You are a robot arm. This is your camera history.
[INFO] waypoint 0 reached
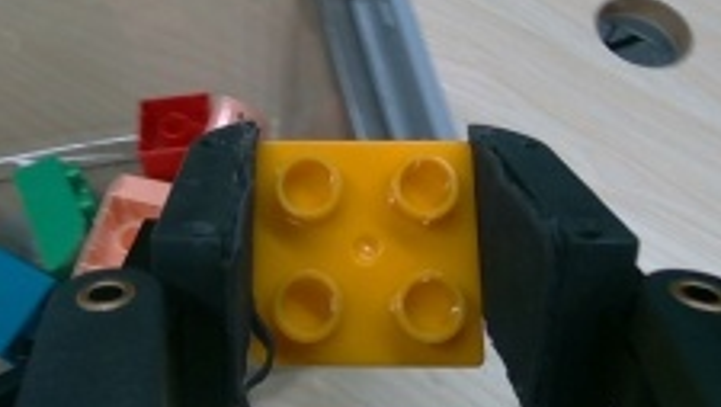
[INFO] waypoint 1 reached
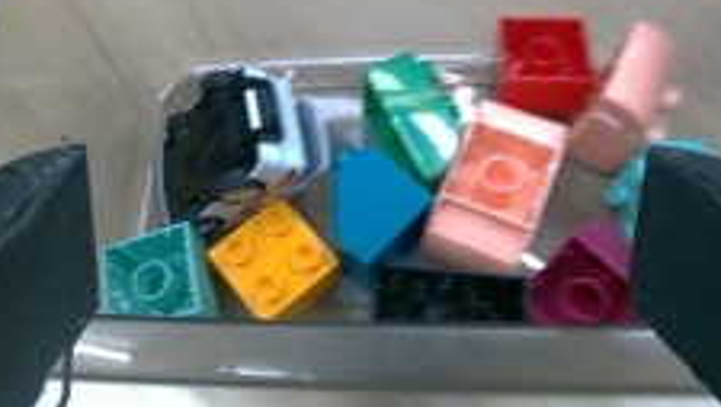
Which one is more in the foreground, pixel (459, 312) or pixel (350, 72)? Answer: Pixel (459, 312).
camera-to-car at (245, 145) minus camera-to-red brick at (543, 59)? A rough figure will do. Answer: -5 cm.
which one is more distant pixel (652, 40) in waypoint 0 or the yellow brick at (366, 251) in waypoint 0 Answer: Pixel (652, 40) in waypoint 0.
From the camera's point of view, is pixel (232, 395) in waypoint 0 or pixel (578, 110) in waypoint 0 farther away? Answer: Pixel (578, 110) in waypoint 0.
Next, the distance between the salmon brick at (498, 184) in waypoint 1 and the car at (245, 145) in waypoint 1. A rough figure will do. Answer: 9 cm.
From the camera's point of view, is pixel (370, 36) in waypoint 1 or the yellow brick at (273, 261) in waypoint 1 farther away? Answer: Pixel (370, 36) in waypoint 1.
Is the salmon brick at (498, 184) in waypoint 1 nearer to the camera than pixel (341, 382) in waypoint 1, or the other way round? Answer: Pixel (341, 382) in waypoint 1.
